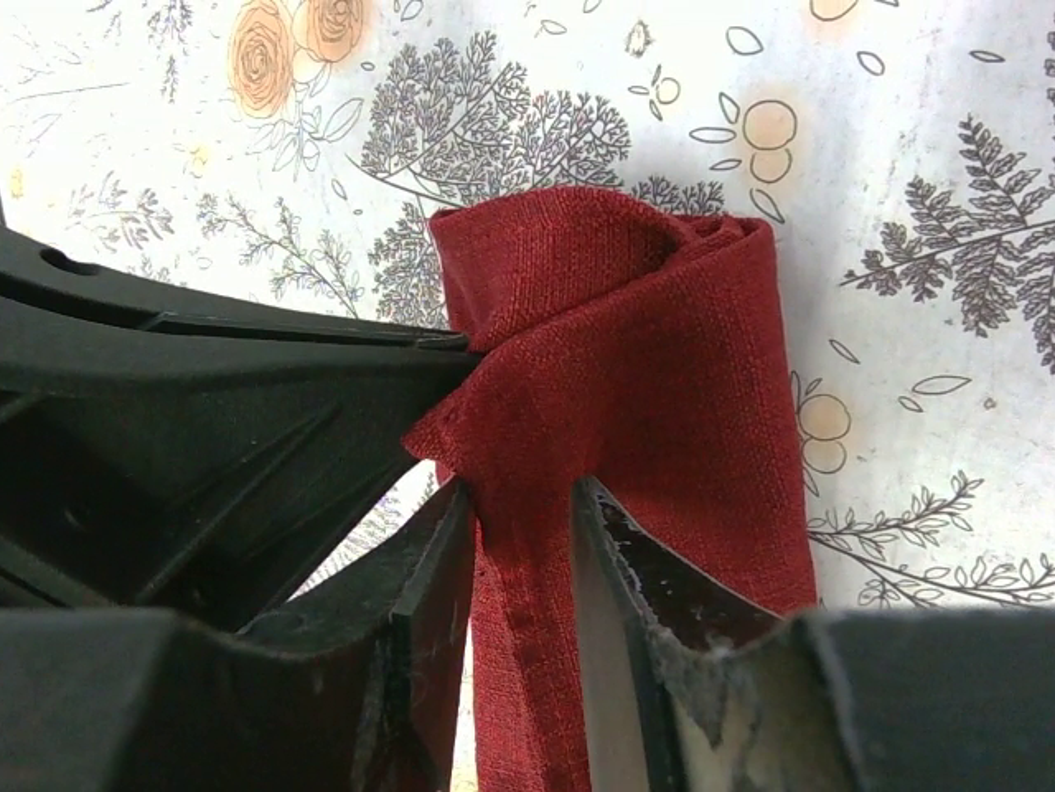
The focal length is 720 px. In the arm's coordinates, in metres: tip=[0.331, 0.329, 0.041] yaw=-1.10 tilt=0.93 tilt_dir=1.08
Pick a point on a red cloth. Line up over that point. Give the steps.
Red cloth: pixel (612, 296)
Going straight down, the gripper lands at: (520, 491)
Error right in the picture ≈ 0.020 m
Error up in the picture ≈ 0.040 m
Picture right, in the arm's axes = (cos(yaw), sin(yaw)) = (cos(-1.10), sin(-1.10)) = (0.454, -0.891)
Picture up, in the arm's axes = (-sin(yaw), cos(yaw)) = (0.891, 0.454)
Move = error right × picture right + error up × picture up = 0.020 × (0.454, -0.891) + 0.040 × (0.891, 0.454) = (0.045, 0.000) m
Target = tip + move = (0.331, 0.329) + (0.045, 0.000) = (0.376, 0.329) m
Length of the move = √(0.045² + 0.000²) = 0.045 m
Lined up to begin with (within 0.02 m)? 0.045 ≥ 0.02, so no
